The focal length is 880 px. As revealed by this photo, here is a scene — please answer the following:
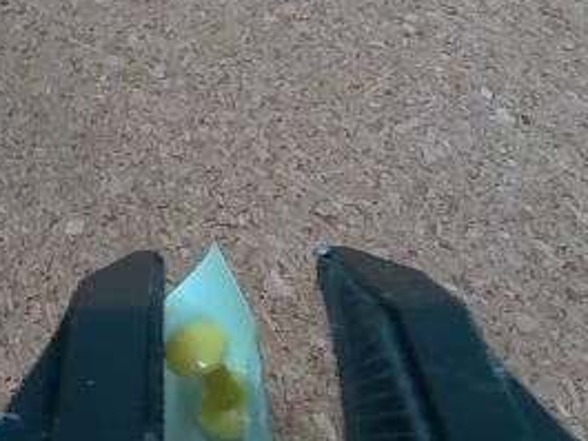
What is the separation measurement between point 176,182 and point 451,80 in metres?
0.062

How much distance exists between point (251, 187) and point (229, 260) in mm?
17

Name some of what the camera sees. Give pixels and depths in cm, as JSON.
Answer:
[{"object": "small yellow plastic-headed pushpin", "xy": [200, 373], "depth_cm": 11.0}]

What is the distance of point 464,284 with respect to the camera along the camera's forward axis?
0.146m

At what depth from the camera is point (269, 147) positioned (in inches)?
6.41

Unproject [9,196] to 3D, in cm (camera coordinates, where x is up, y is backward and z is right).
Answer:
(0.4, -14.8, -5.0)

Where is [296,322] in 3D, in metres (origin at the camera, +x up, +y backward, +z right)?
(-0.016, -0.138, 0.000)

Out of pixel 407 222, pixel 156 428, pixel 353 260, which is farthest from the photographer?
pixel 407 222

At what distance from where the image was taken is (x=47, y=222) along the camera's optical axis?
0.146 m

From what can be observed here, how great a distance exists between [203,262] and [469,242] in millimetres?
45

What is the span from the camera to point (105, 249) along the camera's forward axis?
0.470 ft

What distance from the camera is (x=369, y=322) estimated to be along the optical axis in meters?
0.086

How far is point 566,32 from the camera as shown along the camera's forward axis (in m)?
0.195

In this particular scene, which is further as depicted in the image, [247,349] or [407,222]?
[407,222]

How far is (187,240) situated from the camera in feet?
0.480

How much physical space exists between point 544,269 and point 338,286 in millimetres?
64

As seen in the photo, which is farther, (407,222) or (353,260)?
(407,222)

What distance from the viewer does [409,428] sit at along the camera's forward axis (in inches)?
2.89
